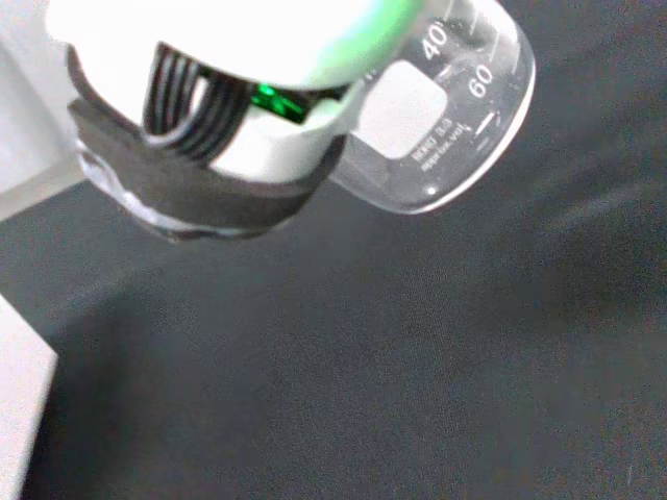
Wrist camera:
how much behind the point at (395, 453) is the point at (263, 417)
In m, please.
0.039
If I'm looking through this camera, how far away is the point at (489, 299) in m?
0.201
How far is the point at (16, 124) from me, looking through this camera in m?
0.874
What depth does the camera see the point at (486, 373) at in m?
0.177
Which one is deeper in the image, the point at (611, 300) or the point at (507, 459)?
point at (611, 300)
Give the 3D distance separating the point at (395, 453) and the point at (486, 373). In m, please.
0.033
